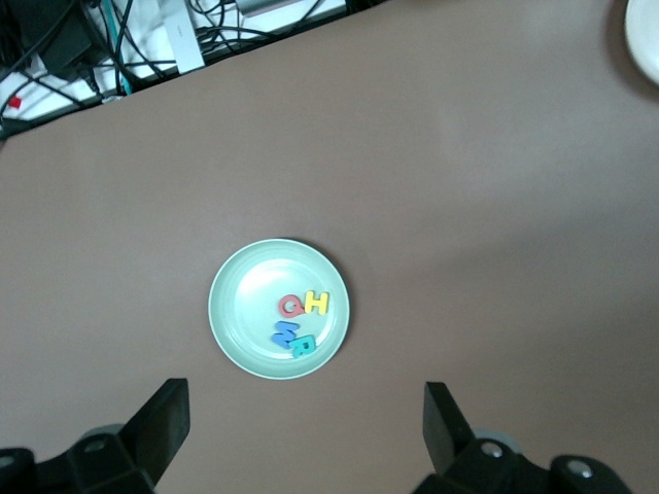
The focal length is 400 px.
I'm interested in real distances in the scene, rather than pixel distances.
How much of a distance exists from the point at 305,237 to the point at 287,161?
113 millimetres

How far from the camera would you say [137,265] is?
0.597 metres

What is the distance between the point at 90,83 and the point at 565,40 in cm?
68.4

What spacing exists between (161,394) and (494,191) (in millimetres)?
529

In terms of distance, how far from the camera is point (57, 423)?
61.6cm

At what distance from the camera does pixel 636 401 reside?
0.559 meters

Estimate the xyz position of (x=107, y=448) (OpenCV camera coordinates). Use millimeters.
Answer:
(-59, 51, 103)

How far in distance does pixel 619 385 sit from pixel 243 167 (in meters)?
0.620

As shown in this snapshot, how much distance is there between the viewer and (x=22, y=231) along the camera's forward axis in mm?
607

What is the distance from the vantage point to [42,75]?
58.5 centimetres

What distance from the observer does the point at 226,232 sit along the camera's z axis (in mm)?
587

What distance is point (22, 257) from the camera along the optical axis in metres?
0.609

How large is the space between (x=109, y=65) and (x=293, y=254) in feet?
1.300

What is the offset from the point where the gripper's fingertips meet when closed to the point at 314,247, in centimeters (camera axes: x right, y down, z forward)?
(-1.6, -6.8, 41.5)

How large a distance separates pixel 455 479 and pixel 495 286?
517mm

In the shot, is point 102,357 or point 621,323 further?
point 102,357

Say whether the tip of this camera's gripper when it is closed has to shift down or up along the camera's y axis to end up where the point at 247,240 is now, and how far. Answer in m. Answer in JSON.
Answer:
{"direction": "up", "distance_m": 0.078}

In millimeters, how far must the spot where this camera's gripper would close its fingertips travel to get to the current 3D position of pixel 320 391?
447

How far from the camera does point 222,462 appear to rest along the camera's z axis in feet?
1.973

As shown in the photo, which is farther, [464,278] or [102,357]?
[102,357]

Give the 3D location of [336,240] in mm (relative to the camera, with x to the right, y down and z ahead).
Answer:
(5, -16, 576)

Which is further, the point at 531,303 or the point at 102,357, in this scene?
the point at 102,357

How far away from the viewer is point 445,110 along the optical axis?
22.01 inches

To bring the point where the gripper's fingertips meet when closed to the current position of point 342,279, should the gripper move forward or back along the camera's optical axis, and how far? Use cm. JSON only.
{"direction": "forward", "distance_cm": 38.6}

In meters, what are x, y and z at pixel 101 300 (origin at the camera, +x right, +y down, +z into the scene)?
(-0.352, 0.074, 0.603)
